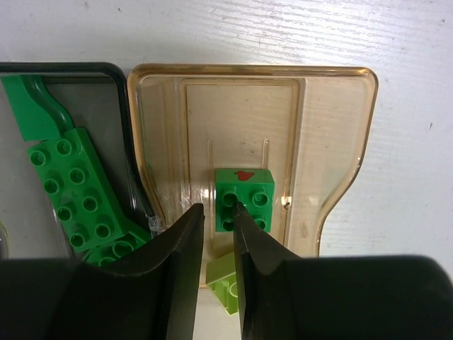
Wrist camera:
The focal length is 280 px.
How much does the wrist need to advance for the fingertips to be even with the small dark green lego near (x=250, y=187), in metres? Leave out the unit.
0.007

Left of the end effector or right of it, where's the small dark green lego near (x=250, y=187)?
right

